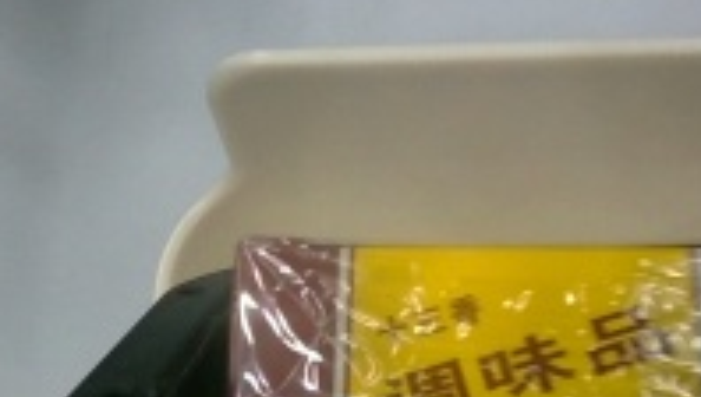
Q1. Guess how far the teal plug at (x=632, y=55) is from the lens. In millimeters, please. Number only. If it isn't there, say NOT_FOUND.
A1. NOT_FOUND

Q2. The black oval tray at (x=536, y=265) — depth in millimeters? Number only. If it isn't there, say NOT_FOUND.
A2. NOT_FOUND

Q3. Point to the yellow-and-brown box, then give the depth in millimeters. If it isn't there, say NOT_FOUND.
A3. (x=525, y=352), 61 millimeters

